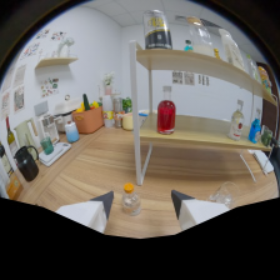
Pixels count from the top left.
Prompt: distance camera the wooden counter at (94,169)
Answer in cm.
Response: ~36.3cm.

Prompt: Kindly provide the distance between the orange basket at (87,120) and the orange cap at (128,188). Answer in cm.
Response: ~55.1cm.

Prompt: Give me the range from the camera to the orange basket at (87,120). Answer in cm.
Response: ~60.0cm.

